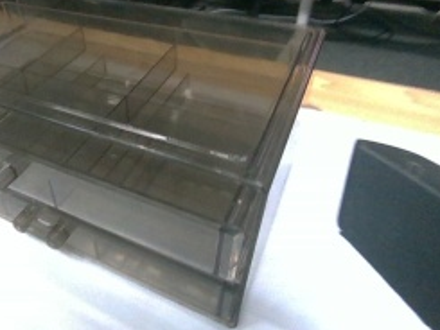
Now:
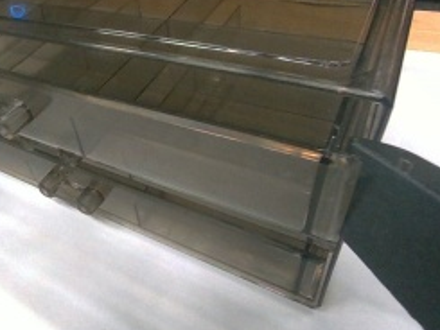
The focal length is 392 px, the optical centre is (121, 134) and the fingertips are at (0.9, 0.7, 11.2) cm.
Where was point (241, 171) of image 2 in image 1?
[173, 231]
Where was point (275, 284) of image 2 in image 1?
[203, 308]
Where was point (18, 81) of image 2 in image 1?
[6, 148]
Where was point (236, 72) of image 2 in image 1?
[165, 156]
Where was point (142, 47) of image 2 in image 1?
[98, 128]
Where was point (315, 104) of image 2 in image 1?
[223, 185]
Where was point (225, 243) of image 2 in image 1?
[165, 275]
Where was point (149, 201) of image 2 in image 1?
[106, 239]
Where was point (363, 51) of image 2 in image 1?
[258, 148]
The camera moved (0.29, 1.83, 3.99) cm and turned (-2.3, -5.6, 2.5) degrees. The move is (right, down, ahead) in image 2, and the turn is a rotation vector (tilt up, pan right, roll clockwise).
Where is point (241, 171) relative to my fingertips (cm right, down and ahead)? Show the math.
Same point in image 1: (173, 231)
Lens distortion: small
Without the rotation = (173, 231) rotated by (2.3, 5.6, -2.5) degrees = (216, 213)
Shift in y = 213 - 171 = 42 px
Pixels from centre = 213 - 134 = 79 px
Depth = (focal length * move down - pixels from centre * move ahead) / shift = (392 * 1.83 - 79 * 3.99) / 42 = (717.36 - 315.21) / 42 = 402.15 / 42 = 9.6 cm
Right of the camera = (x - centre x) * depth / focal length = (241 - 121) * 9.6 / 392 = 2.9 cm
Down from the camera = (y - centre y) * depth / focal length = (171 - 134) * 9.6 / 392 = 0.9 cm
From the fingertips = (right, down, depth) - fingertips = (2.9, 0.9, 9.6) - (0.9, 0.7, 11.2) = (2.0, 0.2, -1.6) cm
Between the fingers? maybe
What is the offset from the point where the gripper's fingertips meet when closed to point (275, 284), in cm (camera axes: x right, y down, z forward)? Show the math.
Same point in image 1: (203, 308)
Lens distortion: small
Without the rotation = (203, 308) rotated by (2.3, 5.6, -2.5) degrees = (250, 289)
Shift in x = 250 - 275 = -25 px
Pixels from centre = 250 - 121 = 129 px
Depth = (focal length * move right - pixels from centre * move ahead) / shift = (392 * 0.29 - 129 * 3.99) / (-25) = (113.68 - 514.71) / (-25) = -401.03 / (-25) = 16.0 cm
Right of the camera = (x - centre x) * depth / focal length = (275 - 121) * 16.0 / 392 = 6.3 cm
Down from the camera = (y - centre y) * depth / focal length = (284 - 134) * 16.0 / 392 = 6.1 cm
From the fingertips = (right, down, depth) - fingertips = (6.3, 6.1, 16.0) - (0.9, 0.7, 11.2) = (5.4, 5.4, 4.8) cm
Between the fingers? no
